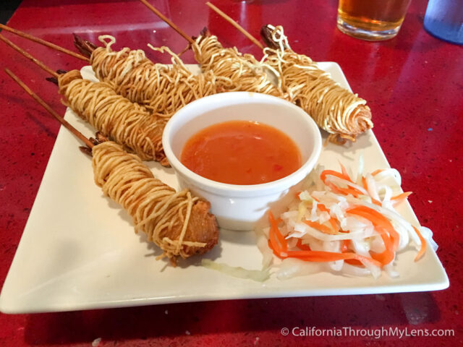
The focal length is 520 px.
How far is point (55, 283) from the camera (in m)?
0.240
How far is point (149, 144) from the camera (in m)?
0.302
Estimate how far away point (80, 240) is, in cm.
26.1
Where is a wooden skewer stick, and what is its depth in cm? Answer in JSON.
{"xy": [50, 109], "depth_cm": 29.4}
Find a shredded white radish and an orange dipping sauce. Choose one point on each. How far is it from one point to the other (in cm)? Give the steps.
Shredded white radish: at (344, 225), depth ≈ 25.6 cm
Orange dipping sauce: at (241, 152), depth ≈ 28.2 cm
Offset in the image plane ≈ 6.3 cm
Depth offset = 28.2 − 25.6 = 2.6 cm
Distance = √(offset in the image plane² + depth offset²) = √(6.3² + 2.6²) = 6.8 cm
